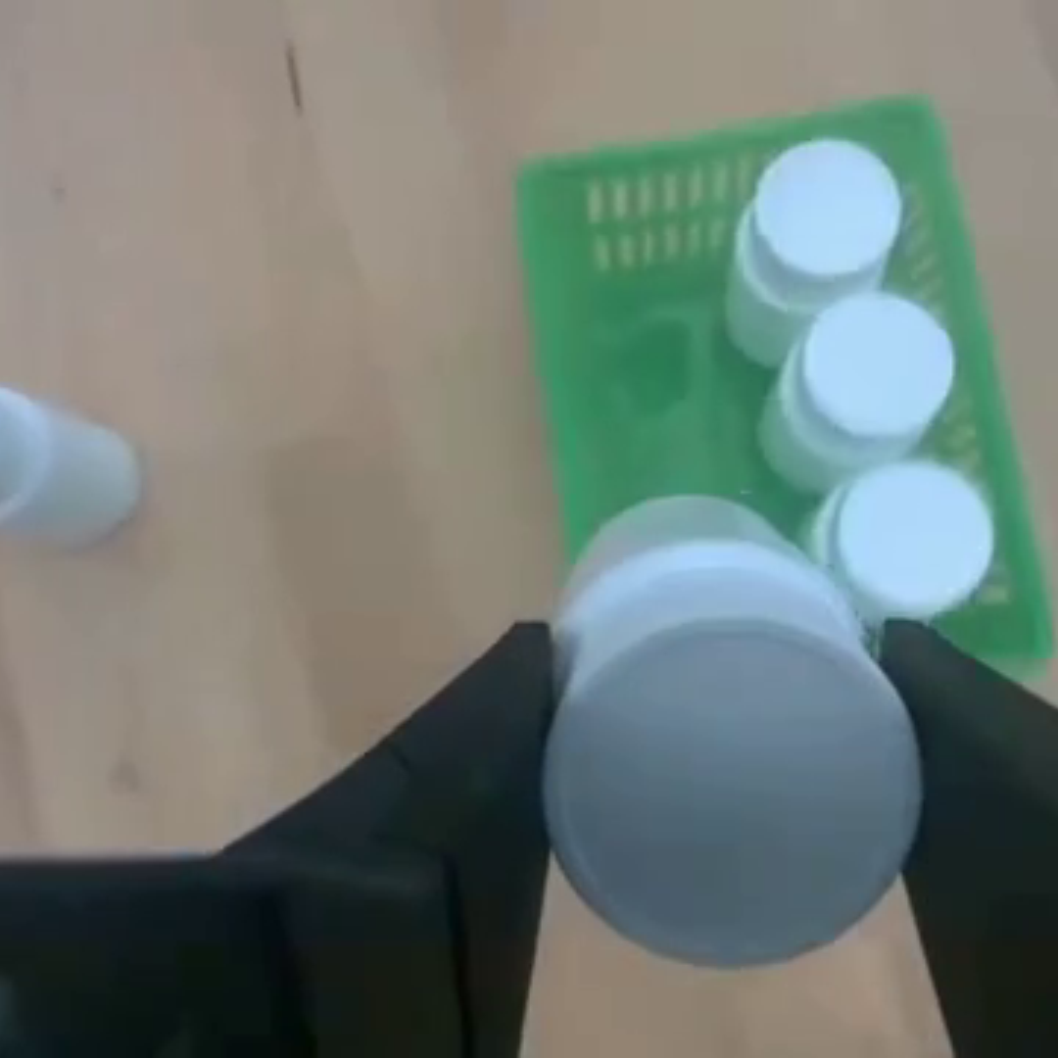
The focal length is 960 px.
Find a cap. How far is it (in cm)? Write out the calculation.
Location: (909, 542)
Edge pixels: (833, 542), (991, 542)
Size in the image = 991 - 833 = 158 px
True size ≈ 3.6 cm
Depth = focal length * true size / size in the image = 960 * 3.6 / 158 = 21.9 cm
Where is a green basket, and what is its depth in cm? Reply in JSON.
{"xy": [653, 392], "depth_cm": 30.1}
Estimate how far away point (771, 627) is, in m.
0.087
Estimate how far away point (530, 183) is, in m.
0.253
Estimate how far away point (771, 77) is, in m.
0.315
